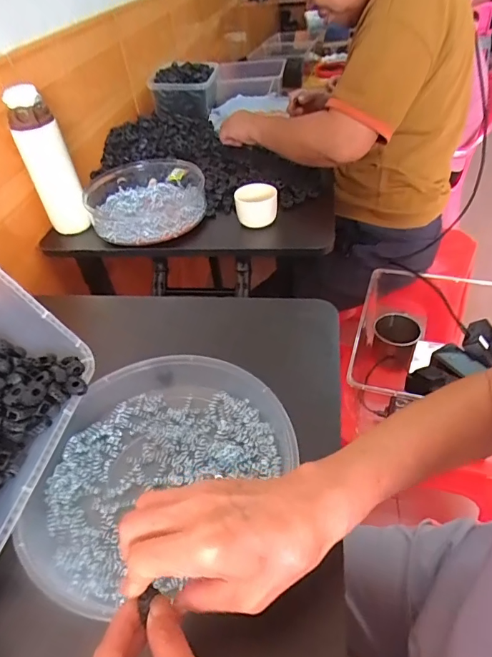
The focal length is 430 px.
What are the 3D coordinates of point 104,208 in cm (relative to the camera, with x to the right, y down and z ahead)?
(-24.3, -20.5, 73.5)

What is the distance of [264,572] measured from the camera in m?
0.24

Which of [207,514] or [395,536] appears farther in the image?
[395,536]

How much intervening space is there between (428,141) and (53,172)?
2.229 feet

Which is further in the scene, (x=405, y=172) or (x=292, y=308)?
(x=405, y=172)

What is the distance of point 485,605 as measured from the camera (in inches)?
11.67

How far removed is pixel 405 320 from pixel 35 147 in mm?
703

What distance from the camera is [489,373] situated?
1.158ft

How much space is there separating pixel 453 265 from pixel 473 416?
890 mm

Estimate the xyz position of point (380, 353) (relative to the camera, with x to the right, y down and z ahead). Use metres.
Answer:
(0.261, 0.049, 0.832)

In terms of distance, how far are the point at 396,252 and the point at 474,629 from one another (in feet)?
2.49

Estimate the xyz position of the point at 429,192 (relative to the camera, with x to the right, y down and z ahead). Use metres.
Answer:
(0.375, -0.279, 0.880)

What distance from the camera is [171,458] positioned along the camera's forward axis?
0.40 metres

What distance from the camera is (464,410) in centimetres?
33.1

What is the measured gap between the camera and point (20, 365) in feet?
1.38

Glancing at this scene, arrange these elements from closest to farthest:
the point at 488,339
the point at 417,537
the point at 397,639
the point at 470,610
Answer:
the point at 470,610
the point at 397,639
the point at 417,537
the point at 488,339

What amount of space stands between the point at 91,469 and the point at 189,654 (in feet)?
0.68

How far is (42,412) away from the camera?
396 mm

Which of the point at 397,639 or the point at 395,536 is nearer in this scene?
the point at 397,639

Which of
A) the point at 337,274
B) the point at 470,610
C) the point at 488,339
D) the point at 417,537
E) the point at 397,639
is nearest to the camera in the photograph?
the point at 470,610

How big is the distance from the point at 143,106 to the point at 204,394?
0.93 meters

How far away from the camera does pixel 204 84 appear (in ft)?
3.53

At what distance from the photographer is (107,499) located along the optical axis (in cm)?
37.8
